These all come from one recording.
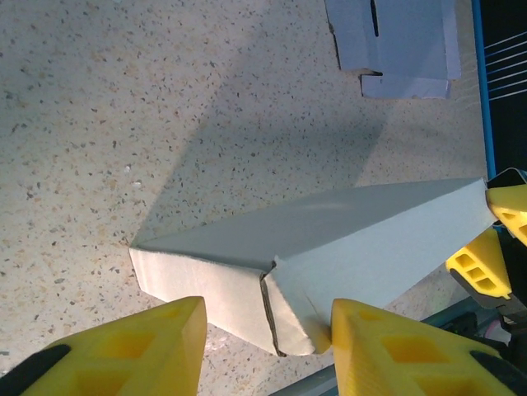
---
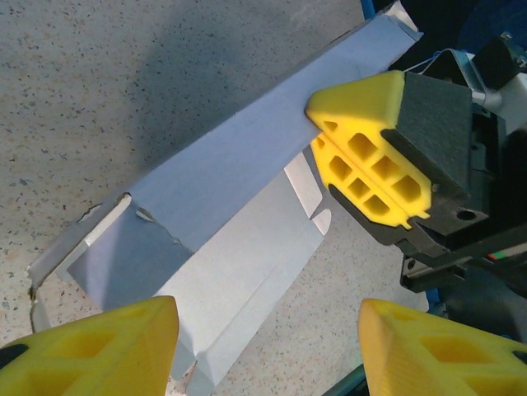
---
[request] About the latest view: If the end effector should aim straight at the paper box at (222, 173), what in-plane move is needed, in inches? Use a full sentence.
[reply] To line the gripper up with the paper box at (222, 173), it should move 0.6 inches to the left and 1.2 inches up.
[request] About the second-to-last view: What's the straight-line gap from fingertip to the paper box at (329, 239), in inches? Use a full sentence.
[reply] The paper box at (329, 239) sits 1.4 inches from the gripper's fingertips.
